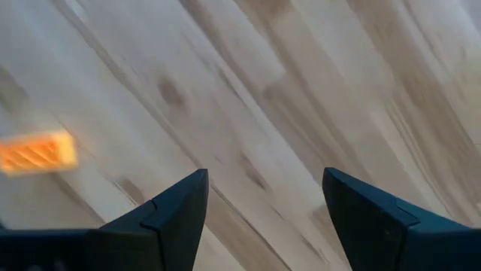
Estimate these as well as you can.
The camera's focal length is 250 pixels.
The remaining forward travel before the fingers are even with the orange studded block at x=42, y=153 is 126 millimetres.
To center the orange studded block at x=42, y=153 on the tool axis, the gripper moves 215 millimetres left and 46 millimetres down.
